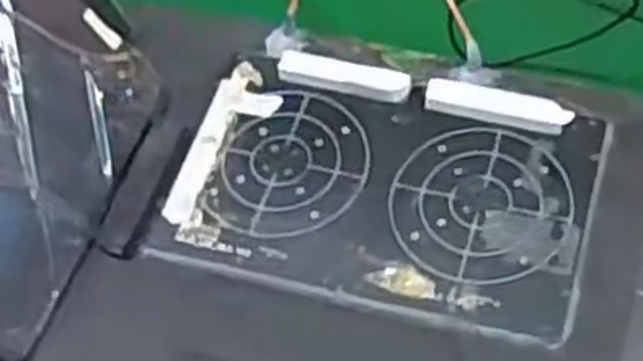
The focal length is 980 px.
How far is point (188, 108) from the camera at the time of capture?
54.2 cm

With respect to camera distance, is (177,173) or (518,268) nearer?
(518,268)

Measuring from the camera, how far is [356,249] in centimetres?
48.0

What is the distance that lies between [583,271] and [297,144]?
0.525 ft

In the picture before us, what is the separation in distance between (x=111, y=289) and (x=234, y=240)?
6.2 cm

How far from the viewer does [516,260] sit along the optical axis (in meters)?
0.466

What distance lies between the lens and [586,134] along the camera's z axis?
49.8 centimetres

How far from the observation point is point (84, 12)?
19.80 inches

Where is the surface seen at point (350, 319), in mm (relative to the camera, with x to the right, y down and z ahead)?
(14, 65, 459)

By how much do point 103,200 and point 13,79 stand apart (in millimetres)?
73

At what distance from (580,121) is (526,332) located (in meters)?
0.122

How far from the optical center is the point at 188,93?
550 millimetres

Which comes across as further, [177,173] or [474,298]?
[177,173]

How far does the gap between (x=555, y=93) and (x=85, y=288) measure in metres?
0.258

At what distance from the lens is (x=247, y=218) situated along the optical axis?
495mm

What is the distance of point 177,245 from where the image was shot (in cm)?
48.8

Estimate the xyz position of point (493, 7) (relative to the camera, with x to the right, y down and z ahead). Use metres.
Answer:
(0.094, -0.095, 0.536)

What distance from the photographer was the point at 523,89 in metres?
0.522

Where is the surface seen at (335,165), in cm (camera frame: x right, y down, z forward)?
(0.7, -0.7, 50.7)

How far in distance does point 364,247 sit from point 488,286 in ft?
0.208
